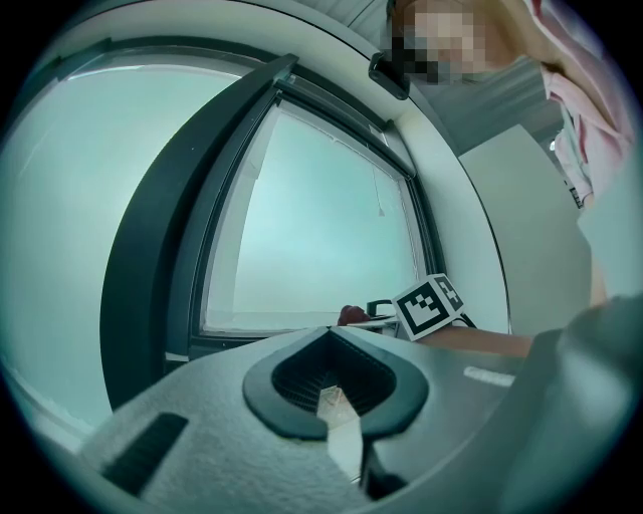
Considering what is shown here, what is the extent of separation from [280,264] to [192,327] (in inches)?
7.95

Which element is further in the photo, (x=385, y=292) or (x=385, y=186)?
(x=385, y=186)

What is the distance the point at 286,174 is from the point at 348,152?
37.7 cm

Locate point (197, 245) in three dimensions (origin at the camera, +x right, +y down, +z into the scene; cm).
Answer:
(-17.6, -1.4, 17.4)

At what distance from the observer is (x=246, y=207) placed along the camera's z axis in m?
0.308

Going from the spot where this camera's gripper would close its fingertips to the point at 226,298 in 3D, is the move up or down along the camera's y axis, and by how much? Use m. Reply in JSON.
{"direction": "down", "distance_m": 0.027}

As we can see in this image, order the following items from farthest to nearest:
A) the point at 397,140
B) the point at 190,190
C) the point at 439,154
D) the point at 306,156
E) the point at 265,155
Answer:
the point at 397,140 → the point at 439,154 → the point at 306,156 → the point at 265,155 → the point at 190,190

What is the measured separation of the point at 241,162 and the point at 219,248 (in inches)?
7.57

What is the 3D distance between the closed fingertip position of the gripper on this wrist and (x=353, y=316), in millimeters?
188

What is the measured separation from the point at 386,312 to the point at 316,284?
274mm

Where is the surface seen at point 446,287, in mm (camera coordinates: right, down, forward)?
(163, 43, 169)

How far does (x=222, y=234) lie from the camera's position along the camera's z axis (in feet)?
0.881

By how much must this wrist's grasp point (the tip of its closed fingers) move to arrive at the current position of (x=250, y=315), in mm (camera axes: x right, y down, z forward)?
(-149, 62, 152)

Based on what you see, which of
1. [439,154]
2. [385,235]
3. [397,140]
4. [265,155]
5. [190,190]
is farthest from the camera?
[397,140]

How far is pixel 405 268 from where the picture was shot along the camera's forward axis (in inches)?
23.74

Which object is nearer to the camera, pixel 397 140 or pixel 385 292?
pixel 385 292

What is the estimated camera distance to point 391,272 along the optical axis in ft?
1.755

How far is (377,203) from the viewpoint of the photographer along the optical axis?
60.3 centimetres

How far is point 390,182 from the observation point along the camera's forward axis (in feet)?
2.456

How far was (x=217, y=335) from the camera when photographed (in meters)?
0.193

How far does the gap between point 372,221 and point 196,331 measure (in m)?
0.577

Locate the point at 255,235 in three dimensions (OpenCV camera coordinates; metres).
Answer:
(-0.147, -0.043, 0.307)

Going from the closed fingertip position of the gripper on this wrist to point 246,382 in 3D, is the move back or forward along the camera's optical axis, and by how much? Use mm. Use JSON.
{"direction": "back", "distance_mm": 62}

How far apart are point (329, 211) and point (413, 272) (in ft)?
1.608

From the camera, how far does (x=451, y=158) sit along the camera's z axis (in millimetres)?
612

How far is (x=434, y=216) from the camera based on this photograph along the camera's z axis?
0.689 metres

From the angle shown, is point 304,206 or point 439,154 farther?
point 439,154
